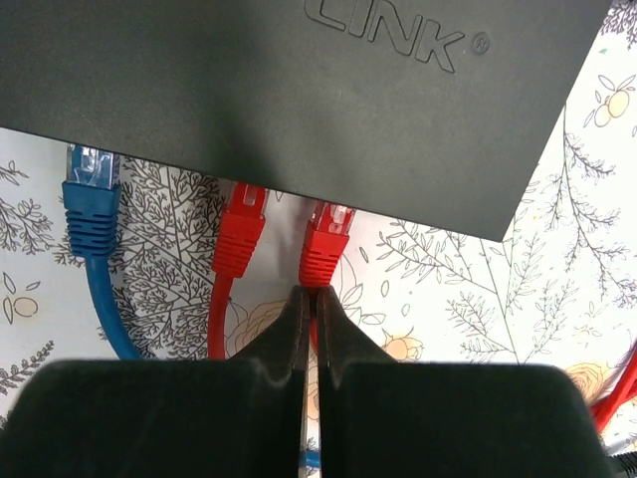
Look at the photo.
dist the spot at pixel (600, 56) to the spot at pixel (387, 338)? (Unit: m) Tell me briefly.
They're about 0.137 m apart.

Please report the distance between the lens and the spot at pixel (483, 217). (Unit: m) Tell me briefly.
It's 0.126 m away.

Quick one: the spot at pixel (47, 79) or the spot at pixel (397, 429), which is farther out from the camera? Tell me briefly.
Probably the spot at pixel (47, 79).

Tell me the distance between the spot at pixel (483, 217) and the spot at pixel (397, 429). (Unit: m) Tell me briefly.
About 0.108 m, straight-line.

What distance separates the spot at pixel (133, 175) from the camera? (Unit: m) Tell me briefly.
It's 0.123 m away.

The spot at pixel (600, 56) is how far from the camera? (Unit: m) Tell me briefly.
Roughly 0.144 m.

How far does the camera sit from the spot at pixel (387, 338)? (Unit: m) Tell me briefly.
Its depth is about 0.171 m.

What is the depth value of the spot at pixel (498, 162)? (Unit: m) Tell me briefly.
Somewhere near 0.115 m.

